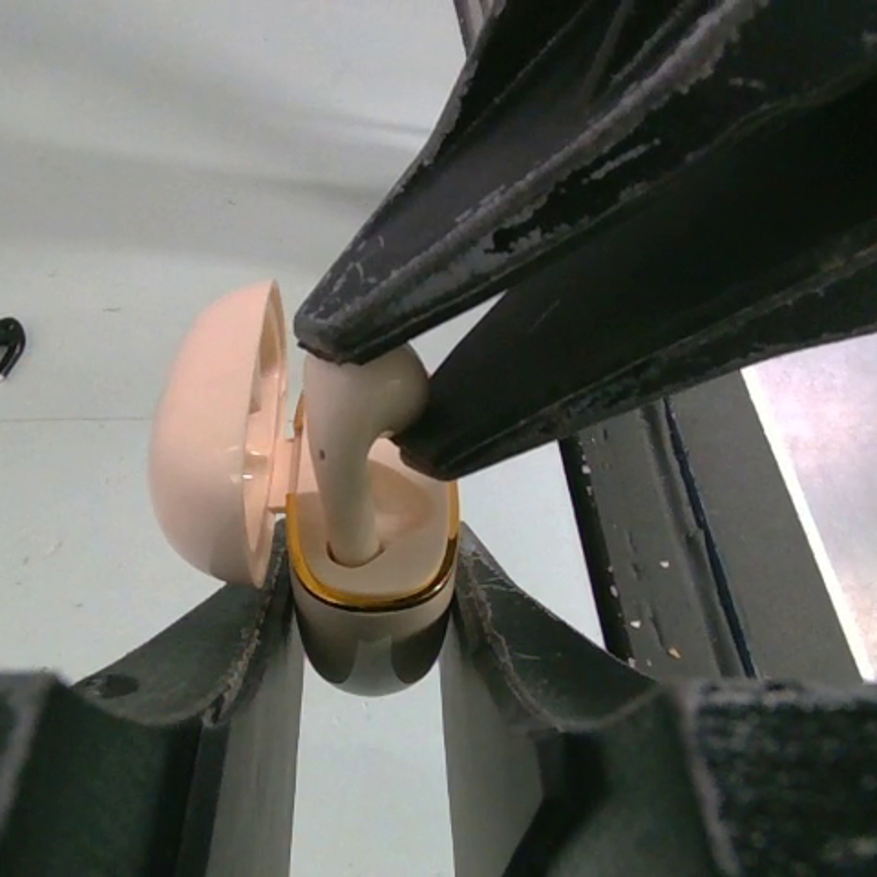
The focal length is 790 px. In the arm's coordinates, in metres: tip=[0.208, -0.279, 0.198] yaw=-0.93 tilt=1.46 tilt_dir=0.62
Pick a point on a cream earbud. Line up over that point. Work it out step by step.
Cream earbud: at (362, 397)
Where the gripper would land: (379, 540)
Error right in the picture ≈ -0.014 m
Error up in the picture ≈ -0.015 m (as if seen from straight overhead; perspective puts the point's pixel above the landing spot)
Picture right, in the arm's axes = (cos(yaw), sin(yaw)) = (cos(-0.93), sin(-0.93)) = (0.598, -0.802)
Picture up, in the arm's axes = (-sin(yaw), cos(yaw)) = (0.802, 0.598)
Move = error right × picture right + error up × picture up = -0.014 × (0.598, -0.802) + (-0.015) × (0.802, 0.598) = (-0.020, 0.002) m
New position = tip + move = (0.208, -0.279) + (-0.020, 0.002) = (0.188, -0.277) m
Distance to move = √((-0.020)² + 0.002²) = 0.02010 m
Already lined up (within 0.02 m)? 0.02010 ≥ 0.02, so no
